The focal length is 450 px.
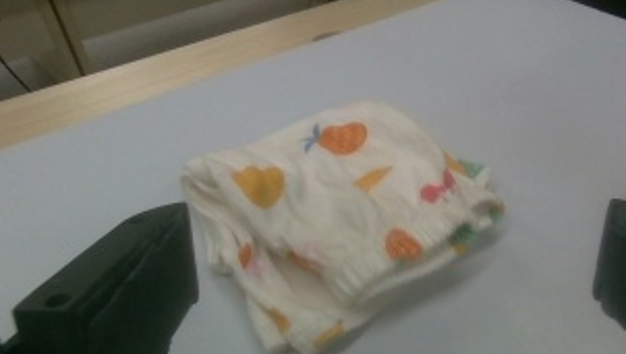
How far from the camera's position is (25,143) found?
309 mm

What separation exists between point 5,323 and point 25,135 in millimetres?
181

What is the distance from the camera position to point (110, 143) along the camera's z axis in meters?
0.307

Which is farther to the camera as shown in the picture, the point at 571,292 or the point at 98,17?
the point at 98,17

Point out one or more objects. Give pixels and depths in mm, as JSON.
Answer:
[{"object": "tabletop", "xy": [583, 100], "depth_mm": 338}, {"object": "folded cloth", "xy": [343, 210], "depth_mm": 220}]

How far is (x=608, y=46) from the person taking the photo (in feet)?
1.321

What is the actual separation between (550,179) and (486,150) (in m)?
0.045

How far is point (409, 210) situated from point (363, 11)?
1.166 ft

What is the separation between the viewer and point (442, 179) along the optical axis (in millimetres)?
229

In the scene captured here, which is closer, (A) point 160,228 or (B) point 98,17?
(A) point 160,228

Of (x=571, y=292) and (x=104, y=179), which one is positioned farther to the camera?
(x=104, y=179)

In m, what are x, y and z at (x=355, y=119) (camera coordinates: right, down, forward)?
(0.028, -0.037, 0.290)

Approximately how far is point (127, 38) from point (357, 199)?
1514mm

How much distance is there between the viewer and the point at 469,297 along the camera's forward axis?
8.36 inches

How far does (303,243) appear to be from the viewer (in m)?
0.207

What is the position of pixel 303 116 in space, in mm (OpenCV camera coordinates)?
(-6, -43, 326)

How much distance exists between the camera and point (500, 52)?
395 mm

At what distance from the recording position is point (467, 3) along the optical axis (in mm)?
475
